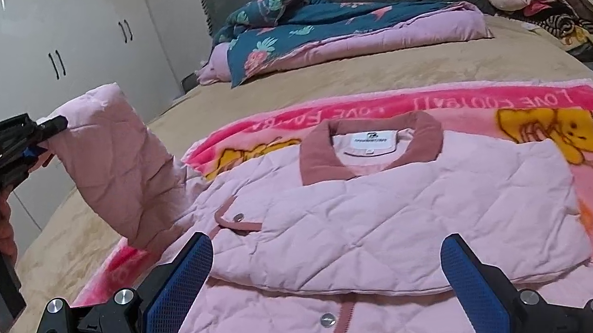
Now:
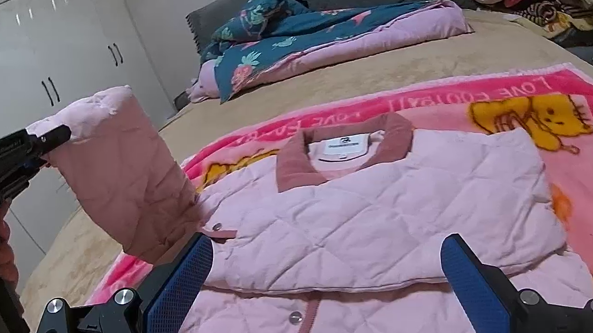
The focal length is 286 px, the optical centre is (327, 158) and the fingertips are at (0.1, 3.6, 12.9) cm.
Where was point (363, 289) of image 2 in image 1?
[404, 292]
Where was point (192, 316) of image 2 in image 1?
[209, 314]
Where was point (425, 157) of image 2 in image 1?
[461, 160]
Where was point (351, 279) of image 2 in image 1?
[392, 281]
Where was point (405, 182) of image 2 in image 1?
[443, 184]
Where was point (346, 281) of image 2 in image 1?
[387, 284]
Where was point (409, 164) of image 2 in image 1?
[446, 165]
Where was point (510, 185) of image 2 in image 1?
[545, 195]
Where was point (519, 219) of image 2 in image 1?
[553, 229]
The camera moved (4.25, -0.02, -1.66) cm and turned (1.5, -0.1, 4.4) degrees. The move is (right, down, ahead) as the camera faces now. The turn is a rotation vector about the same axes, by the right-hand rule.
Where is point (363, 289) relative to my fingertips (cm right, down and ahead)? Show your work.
Match in image 1: (404, 292)
Lens distortion: too large to triangulate
Estimated depth ≈ 22.6 cm
Right of the camera ≈ 3.1 cm
Down from the camera ≈ 11.3 cm
From the fingertips = (right, down, depth) − fingertips = (3.1, 11.3, 22.6) − (0.1, 3.6, 12.9) = (3.0, 7.7, 9.7) cm
Is that point where the fingertips would close? no
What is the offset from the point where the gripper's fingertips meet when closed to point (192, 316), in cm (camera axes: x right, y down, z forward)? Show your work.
Match in image 1: (209, 314)
Lens distortion: too large to triangulate
Estimated depth ≈ 26.4 cm
Right of the camera ≈ -15.4 cm
Down from the camera ≈ 18.2 cm
From the fingertips = (right, down, depth) − fingertips = (-15.4, 18.2, 26.4) − (0.1, 3.6, 12.9) = (-15.5, 14.6, 13.5) cm
Is that point where the fingertips would close? no
